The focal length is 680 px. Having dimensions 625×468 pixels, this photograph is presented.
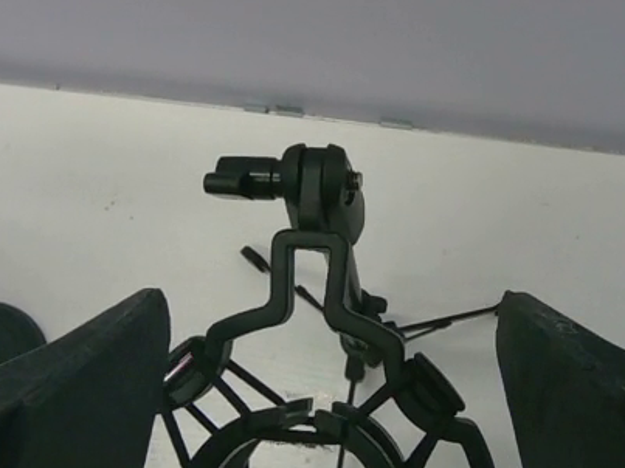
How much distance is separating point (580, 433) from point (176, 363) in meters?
0.102

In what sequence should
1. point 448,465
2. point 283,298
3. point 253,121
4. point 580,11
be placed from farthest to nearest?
1. point 253,121
2. point 448,465
3. point 580,11
4. point 283,298

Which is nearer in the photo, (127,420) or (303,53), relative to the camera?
(127,420)

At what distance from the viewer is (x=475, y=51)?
0.418m

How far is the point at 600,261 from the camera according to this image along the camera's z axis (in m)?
0.460

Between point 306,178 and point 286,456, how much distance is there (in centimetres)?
32.0

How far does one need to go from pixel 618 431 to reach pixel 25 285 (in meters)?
0.486

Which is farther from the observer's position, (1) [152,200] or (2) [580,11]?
(1) [152,200]

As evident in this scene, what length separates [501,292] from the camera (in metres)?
0.461

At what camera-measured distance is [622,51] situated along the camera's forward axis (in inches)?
15.31

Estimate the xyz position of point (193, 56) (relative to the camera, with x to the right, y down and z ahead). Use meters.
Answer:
(-0.086, -0.129, 0.487)

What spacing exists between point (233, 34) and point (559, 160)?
0.251 meters

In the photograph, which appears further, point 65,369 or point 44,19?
point 44,19

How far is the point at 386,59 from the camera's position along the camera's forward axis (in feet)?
1.458

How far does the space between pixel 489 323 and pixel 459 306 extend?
0.023 meters

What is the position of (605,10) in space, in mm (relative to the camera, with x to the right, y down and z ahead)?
(161, -123, 357)

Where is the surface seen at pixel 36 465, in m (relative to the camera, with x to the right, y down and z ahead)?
(-0.034, 0.029, 0.086)

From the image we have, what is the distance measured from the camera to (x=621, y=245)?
0.461 meters

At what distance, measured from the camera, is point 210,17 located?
43.8cm

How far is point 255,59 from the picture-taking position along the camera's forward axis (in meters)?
0.475

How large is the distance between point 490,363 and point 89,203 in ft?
1.037

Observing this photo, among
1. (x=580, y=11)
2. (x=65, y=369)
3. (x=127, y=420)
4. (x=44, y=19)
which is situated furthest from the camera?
(x=44, y=19)

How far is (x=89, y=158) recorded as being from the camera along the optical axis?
530 mm
